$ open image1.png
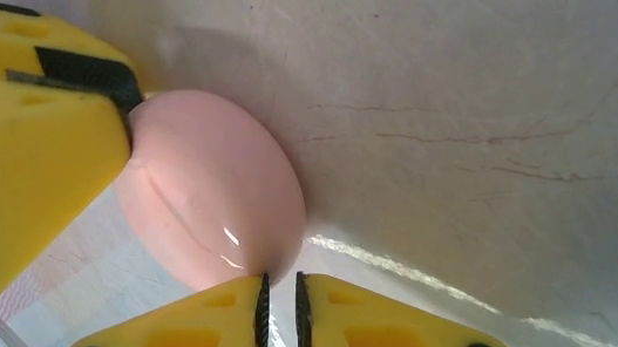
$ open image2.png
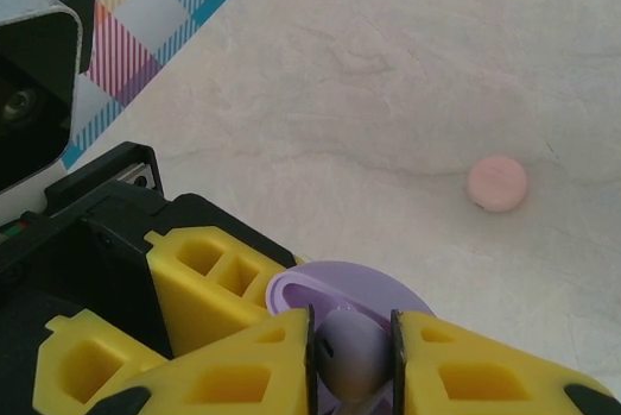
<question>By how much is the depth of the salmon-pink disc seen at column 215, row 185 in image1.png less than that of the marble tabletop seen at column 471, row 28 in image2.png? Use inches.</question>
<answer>16.5</answer>
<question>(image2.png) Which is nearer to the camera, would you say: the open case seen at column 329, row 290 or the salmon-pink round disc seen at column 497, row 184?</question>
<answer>open case</answer>
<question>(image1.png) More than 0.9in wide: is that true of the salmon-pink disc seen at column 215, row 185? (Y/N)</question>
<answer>Y</answer>
